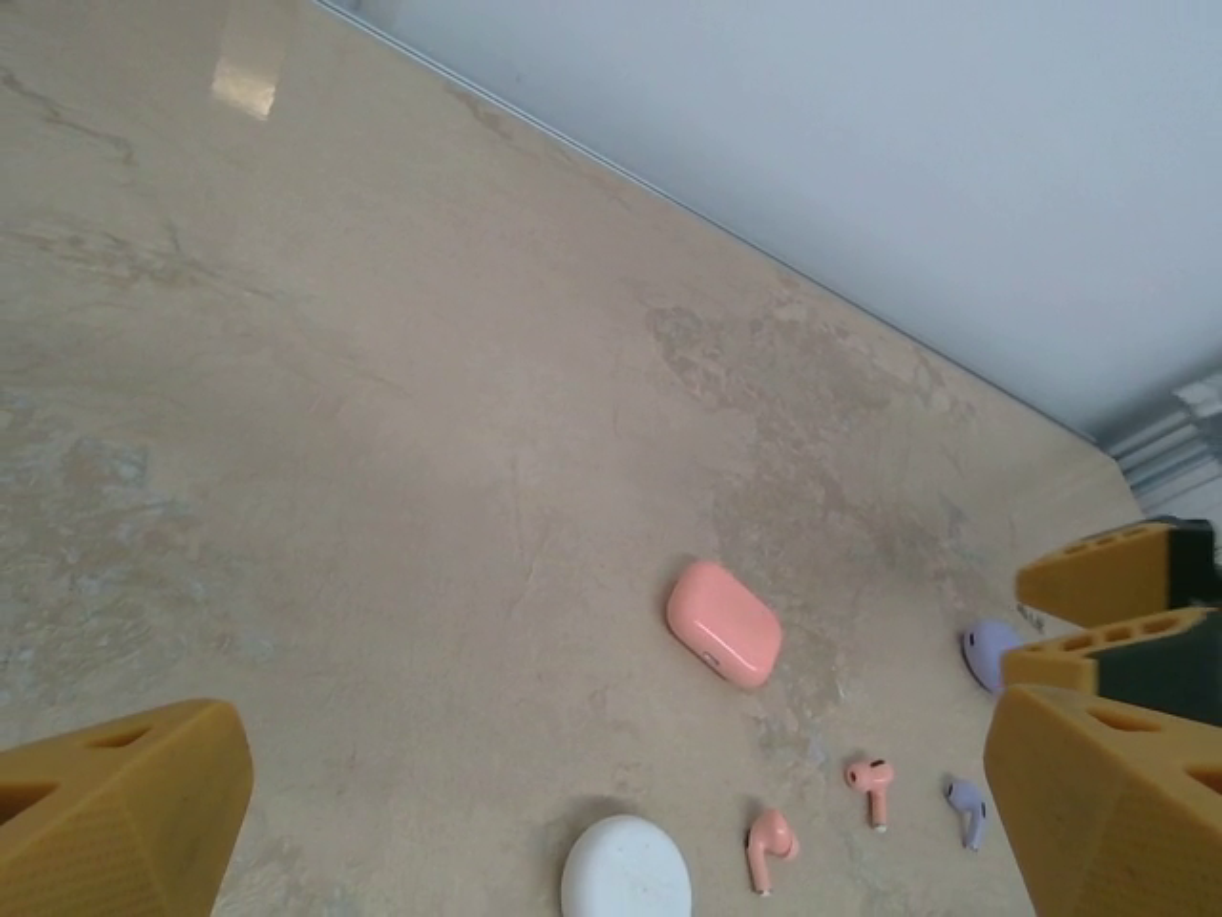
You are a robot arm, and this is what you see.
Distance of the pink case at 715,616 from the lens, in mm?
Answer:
It's 346 millimeters away.
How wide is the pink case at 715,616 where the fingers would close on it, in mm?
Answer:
About 59 millimeters, judging by the image.
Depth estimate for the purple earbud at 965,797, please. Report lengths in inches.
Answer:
Approximately 15.6 inches.
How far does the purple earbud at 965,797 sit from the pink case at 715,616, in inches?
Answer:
Looks like 7.3 inches.
